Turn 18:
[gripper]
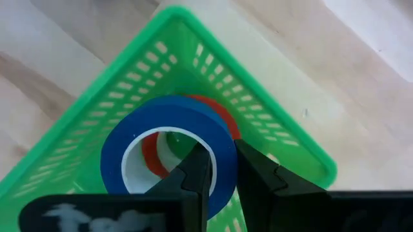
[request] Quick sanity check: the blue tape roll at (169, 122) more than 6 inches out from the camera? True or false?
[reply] false
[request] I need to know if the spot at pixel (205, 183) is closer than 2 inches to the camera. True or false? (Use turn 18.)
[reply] false
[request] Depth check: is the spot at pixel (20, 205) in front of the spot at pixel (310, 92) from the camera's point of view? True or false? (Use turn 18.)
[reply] true
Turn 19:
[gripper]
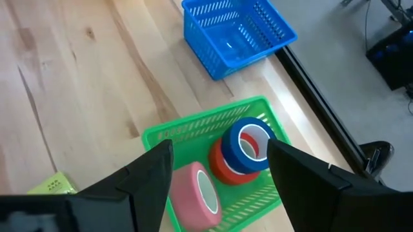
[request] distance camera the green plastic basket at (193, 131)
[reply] It's about 9.4 inches away.
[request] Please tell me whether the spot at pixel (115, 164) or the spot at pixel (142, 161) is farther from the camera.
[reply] I'd go with the spot at pixel (115, 164).
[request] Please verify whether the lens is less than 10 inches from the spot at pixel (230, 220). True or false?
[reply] true
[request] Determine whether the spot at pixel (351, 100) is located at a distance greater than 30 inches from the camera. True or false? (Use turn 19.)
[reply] true
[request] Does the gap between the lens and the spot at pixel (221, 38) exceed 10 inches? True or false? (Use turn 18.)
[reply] false
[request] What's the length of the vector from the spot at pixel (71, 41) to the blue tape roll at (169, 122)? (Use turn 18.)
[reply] Somewhere around 4.5 inches.
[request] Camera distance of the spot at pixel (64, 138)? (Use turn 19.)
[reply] The spot at pixel (64, 138) sits about 8.5 inches away.
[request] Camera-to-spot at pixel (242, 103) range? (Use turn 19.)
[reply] Roughly 9.3 inches from the viewpoint.
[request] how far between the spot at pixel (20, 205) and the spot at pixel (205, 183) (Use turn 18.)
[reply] It comes to 4.7 inches.
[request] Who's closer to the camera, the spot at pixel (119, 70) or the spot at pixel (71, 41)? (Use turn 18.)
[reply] It looks like the spot at pixel (119, 70) is nearer.
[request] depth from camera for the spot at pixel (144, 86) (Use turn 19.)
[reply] 10.6 inches or so.
